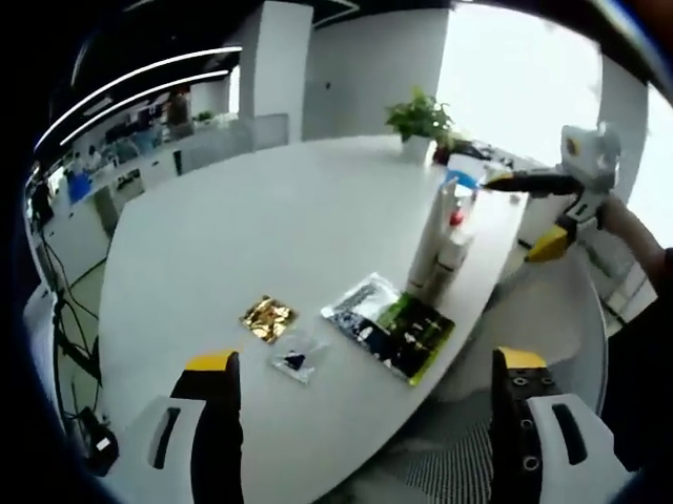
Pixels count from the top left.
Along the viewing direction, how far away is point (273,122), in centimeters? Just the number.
160.5
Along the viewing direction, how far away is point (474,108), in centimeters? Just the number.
167.5
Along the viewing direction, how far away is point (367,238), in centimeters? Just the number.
44.3
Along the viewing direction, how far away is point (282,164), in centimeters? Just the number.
79.8
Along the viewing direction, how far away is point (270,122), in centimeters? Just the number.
158.9
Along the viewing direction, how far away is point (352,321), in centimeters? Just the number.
29.3
